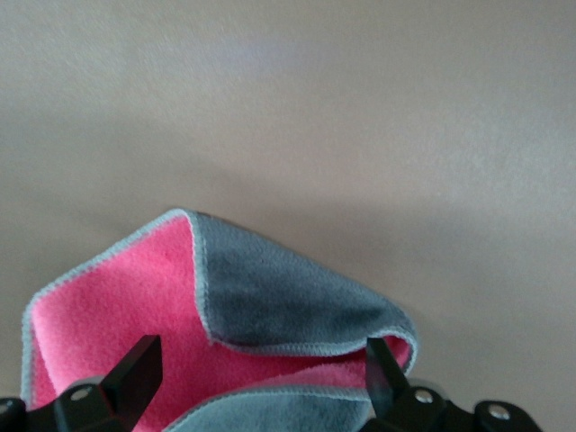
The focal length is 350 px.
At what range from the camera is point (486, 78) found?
0.16 meters

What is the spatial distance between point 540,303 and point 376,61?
0.15m

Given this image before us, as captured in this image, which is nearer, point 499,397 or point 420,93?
point 420,93

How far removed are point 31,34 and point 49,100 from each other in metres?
0.03

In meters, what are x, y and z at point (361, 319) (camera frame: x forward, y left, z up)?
(0.171, -0.035, -0.051)

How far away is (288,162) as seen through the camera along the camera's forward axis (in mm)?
167

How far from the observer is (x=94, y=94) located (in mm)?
159

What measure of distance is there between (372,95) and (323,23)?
3.9 cm

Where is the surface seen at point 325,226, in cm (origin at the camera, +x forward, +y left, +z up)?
(17.4, -1.7, -0.4)

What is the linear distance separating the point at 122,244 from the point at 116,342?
46 mm

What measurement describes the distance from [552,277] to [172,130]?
0.21m

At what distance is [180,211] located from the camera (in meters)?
0.16

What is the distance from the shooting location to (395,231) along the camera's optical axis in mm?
175

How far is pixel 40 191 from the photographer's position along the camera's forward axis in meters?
0.17

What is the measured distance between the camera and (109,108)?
0.16 m

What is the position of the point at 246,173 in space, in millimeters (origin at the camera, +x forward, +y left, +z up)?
(168, 21, 21)

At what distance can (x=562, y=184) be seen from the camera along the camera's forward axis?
172 millimetres

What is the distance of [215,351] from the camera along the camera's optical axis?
0.17 meters

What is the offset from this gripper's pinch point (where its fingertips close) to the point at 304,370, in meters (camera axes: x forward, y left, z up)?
(0.009, -0.018, -0.016)

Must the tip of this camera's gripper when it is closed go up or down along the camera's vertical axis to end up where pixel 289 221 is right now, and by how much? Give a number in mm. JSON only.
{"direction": "up", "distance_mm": 58}

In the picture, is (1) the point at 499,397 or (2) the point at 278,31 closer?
(2) the point at 278,31

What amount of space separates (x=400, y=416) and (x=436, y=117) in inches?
5.12

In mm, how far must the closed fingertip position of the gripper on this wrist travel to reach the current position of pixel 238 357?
21

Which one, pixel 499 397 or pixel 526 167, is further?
pixel 499 397

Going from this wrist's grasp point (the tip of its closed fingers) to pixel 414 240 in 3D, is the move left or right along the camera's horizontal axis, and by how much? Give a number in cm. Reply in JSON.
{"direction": "right", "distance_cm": 7.4}
